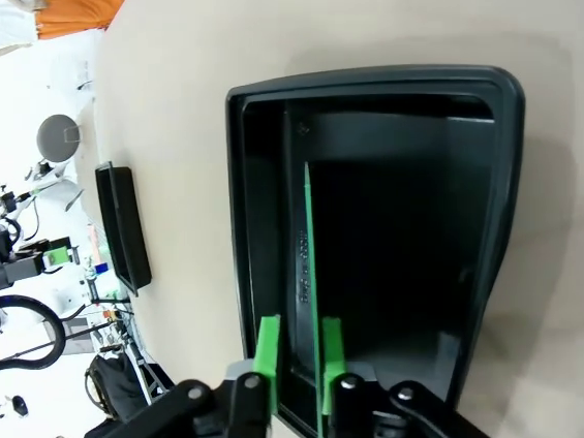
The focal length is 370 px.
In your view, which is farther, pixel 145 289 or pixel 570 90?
pixel 145 289

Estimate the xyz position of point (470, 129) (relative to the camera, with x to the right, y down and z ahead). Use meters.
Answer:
(0.061, -0.032, 0.115)

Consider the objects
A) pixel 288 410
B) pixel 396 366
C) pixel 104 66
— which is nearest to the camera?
pixel 396 366

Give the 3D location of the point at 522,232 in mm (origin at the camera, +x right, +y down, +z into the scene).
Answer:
(79, 4, 110)

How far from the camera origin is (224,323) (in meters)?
0.32

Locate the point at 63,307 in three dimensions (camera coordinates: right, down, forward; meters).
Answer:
(-1.032, 0.384, 1.417)

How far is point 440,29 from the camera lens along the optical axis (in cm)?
11.6

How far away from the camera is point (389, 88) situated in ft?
0.36

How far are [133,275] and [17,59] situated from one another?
2.84 m

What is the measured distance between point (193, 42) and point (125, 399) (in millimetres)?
1793

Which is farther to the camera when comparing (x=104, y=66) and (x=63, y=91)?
(x=63, y=91)

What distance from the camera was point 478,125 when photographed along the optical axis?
4.44 inches

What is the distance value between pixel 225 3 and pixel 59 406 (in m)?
2.82

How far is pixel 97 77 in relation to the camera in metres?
0.58

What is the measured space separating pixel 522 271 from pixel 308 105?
0.12 m

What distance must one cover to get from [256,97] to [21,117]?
2.98m

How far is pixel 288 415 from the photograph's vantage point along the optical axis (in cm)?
20.1

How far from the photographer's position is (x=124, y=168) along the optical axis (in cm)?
45.8

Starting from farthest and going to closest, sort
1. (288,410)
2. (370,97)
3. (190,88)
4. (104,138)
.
1. (104,138)
2. (190,88)
3. (288,410)
4. (370,97)

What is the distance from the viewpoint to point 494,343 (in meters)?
0.12

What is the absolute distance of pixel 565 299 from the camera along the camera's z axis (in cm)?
9.9

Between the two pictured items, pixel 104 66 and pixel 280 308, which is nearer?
pixel 280 308

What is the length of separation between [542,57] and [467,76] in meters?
0.04
